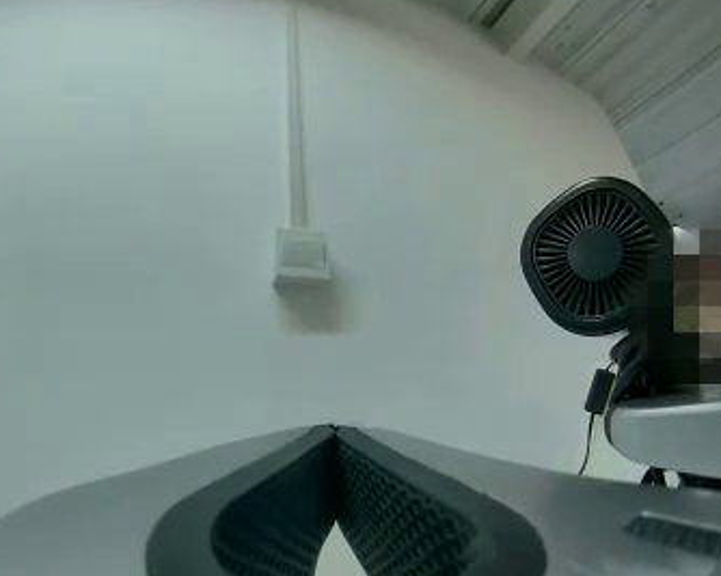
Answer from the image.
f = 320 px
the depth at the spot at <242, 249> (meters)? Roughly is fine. about 0.49 m
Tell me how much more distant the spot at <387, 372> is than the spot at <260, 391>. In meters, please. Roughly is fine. about 0.09 m
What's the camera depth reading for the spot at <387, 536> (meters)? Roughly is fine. about 0.08 m
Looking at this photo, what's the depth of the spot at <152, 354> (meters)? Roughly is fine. about 0.40 m
